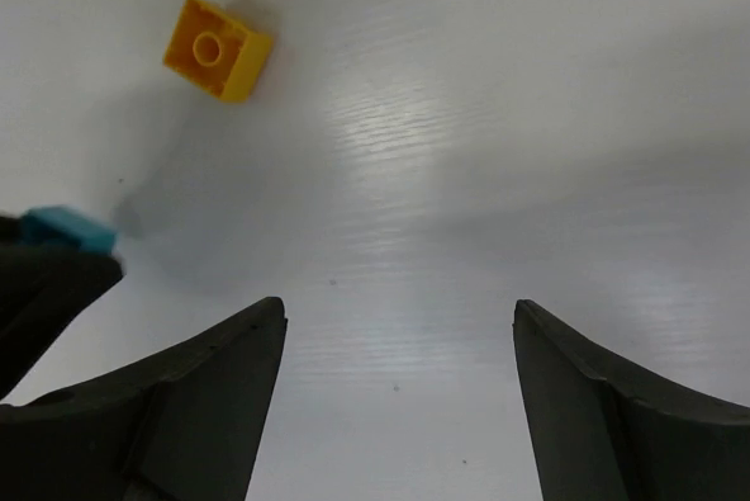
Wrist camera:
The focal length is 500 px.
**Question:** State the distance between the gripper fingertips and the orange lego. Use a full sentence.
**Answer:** The orange lego lies roughly 0.140 metres from the fingertips.

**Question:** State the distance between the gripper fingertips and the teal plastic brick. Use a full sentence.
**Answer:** The teal plastic brick lies roughly 0.169 metres from the fingertips.

